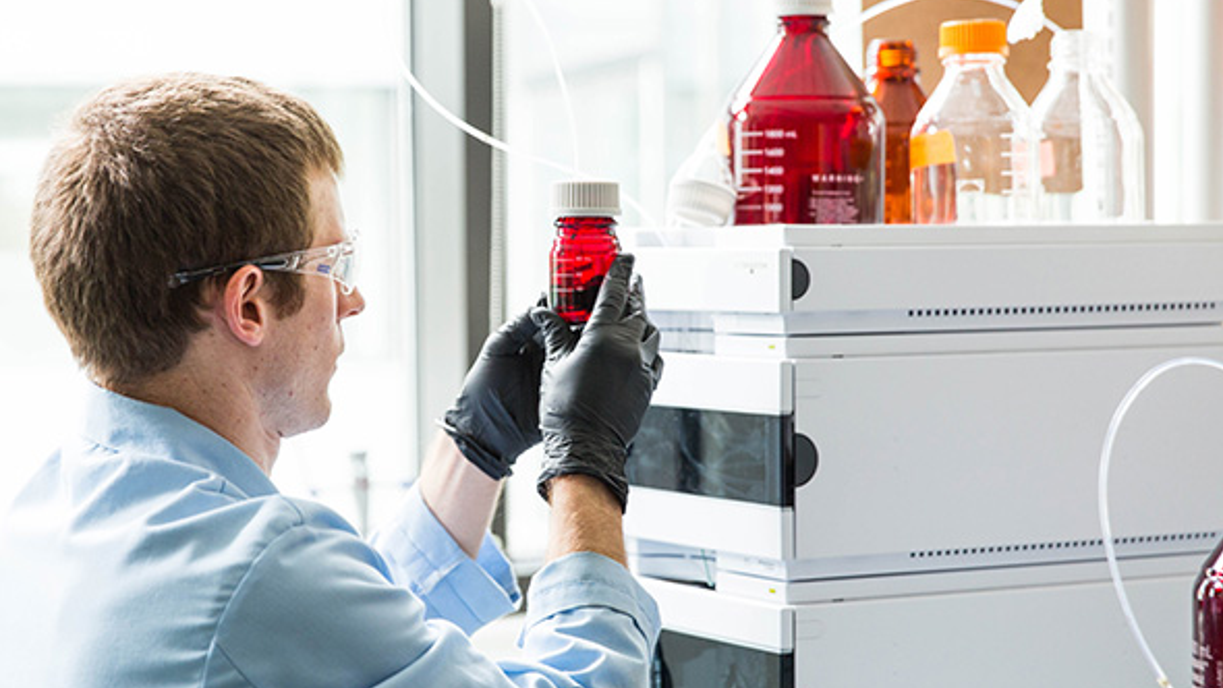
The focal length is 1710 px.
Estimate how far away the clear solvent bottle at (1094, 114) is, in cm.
152.1
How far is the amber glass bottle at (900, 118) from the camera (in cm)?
148.3
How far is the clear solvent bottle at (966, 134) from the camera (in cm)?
144.7
